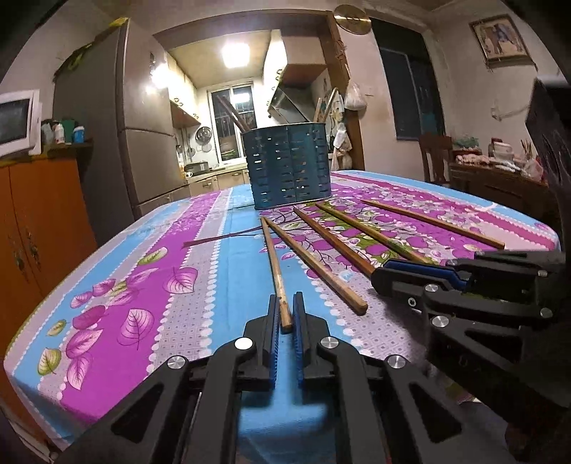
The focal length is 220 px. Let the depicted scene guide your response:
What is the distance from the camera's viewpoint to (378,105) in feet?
4.516

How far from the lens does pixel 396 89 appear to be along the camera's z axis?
1.388 meters

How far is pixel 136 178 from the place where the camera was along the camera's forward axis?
75.5 centimetres

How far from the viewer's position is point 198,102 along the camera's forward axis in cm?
289.6

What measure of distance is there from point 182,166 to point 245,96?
1614 millimetres

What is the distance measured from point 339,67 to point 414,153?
3.164ft

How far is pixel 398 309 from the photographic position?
0.114 m

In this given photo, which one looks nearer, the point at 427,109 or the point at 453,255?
the point at 453,255

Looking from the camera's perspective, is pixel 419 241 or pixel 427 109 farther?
pixel 427 109

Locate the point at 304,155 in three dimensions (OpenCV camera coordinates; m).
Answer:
(0.034, -0.148, 0.348)

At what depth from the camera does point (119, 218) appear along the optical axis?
783mm

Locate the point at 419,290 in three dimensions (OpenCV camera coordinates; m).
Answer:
(0.069, 0.024, 0.095)

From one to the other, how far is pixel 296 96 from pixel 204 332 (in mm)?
2553

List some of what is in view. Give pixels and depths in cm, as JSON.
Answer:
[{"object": "blue slotted holder", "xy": [289, 168], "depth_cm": 35.4}, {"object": "chair", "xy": [434, 157], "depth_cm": 155.5}, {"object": "flowered tablecloth", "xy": [200, 285], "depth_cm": 17.3}]

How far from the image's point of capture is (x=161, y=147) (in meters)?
0.995

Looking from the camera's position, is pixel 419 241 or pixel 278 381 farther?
pixel 419 241

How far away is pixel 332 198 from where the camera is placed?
38.3cm

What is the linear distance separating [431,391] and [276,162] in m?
0.357
